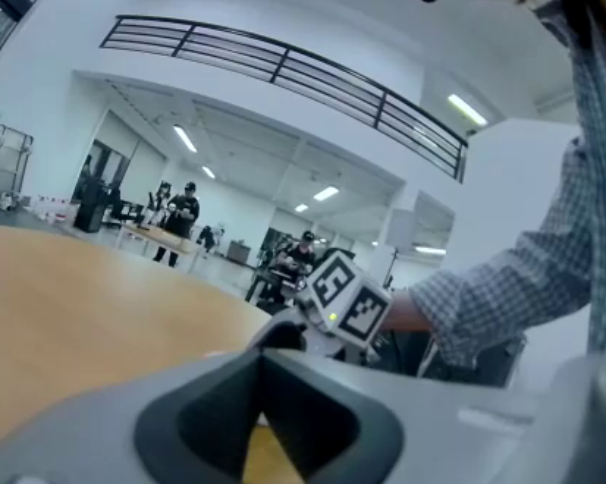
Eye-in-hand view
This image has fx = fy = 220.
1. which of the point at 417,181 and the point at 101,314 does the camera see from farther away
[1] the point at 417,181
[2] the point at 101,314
[1]
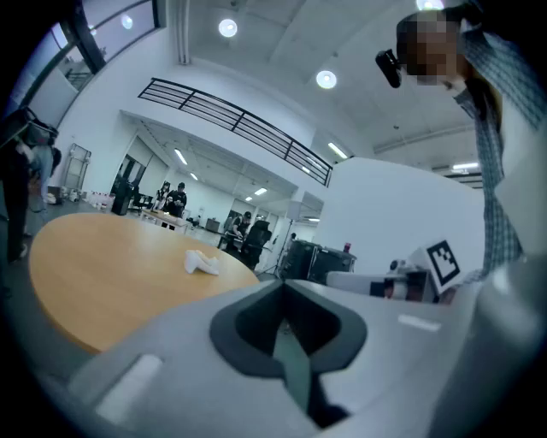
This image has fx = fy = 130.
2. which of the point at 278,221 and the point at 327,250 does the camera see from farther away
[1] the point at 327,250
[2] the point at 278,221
[2]
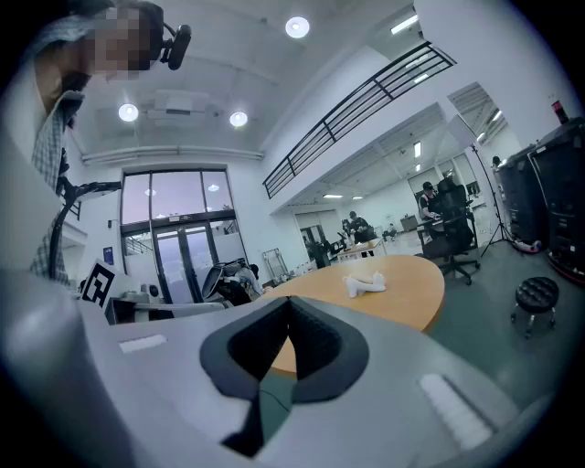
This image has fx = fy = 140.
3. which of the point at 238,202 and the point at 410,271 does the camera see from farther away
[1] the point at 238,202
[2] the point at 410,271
[1]
